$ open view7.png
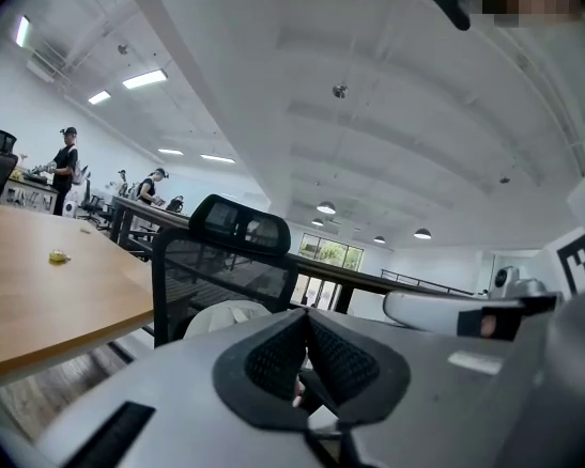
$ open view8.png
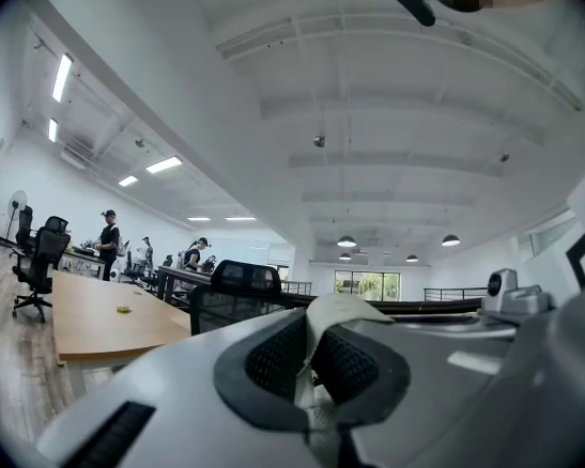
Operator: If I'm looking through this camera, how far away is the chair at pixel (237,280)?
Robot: Around 0.81 m
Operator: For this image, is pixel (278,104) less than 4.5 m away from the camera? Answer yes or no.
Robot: Yes
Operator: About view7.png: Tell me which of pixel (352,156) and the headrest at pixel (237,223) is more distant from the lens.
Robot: Pixel (352,156)
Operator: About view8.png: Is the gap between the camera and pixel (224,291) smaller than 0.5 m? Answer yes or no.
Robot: No
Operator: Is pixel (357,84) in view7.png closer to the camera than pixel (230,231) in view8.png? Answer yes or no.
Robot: Yes
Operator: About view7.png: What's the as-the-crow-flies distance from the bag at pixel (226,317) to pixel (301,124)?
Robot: Around 3.92 m
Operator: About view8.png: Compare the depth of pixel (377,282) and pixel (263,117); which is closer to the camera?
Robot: Pixel (263,117)
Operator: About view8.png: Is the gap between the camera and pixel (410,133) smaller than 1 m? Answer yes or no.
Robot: No
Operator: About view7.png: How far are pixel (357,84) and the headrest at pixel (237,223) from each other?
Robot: Around 2.96 m
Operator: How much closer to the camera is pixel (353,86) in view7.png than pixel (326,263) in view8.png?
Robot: 4.19 m
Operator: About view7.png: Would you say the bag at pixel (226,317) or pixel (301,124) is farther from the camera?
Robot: Pixel (301,124)
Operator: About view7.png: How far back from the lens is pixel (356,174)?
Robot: Around 4.29 m
